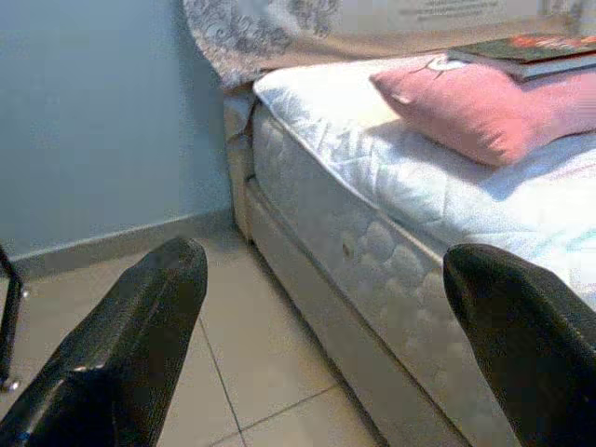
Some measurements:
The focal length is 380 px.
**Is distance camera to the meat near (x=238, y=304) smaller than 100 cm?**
Not in the image

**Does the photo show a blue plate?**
No

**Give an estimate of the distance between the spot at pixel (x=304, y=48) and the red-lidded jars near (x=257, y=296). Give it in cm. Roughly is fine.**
Not found

